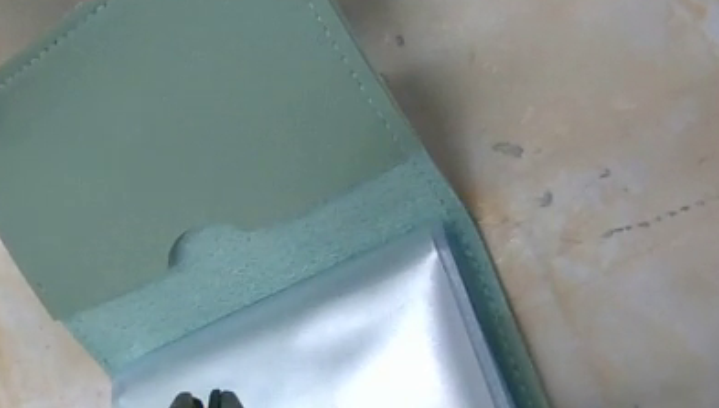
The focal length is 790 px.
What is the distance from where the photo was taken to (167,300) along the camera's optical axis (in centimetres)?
18.7

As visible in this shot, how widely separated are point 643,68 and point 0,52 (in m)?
0.172

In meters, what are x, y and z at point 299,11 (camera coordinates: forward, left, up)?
(0.154, 0.012, 0.036)

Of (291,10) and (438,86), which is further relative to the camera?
(438,86)

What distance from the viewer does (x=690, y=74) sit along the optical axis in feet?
0.537

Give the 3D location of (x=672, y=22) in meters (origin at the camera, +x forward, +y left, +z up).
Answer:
(0.166, -0.058, 0.033)

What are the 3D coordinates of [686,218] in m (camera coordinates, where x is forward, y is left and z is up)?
(0.162, -0.061, -0.003)

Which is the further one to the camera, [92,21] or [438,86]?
[438,86]

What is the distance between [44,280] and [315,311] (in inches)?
2.75

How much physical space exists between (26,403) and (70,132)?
0.094 metres

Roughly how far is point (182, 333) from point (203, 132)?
0.054m

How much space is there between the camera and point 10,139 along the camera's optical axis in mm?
172

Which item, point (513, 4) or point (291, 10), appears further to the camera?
point (513, 4)

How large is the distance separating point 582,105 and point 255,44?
0.066 m

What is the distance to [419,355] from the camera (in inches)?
6.49

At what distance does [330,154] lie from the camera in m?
0.168

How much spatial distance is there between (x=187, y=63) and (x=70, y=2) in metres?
0.080

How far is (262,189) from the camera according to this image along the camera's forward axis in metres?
0.172

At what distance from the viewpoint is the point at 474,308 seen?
16.7cm

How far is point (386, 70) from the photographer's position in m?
0.185

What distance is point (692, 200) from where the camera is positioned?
0.162 metres
